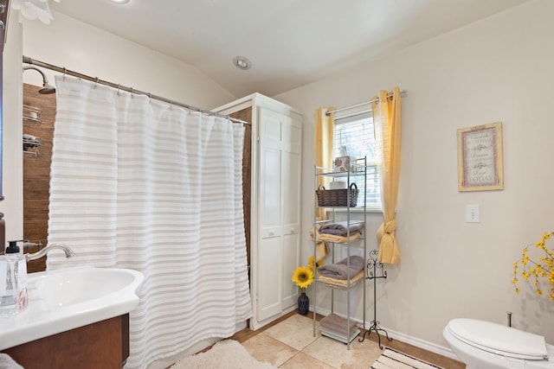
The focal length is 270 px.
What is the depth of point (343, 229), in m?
2.249
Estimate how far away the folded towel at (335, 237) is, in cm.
223.2
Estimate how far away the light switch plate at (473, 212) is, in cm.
187.0
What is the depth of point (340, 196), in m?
2.252
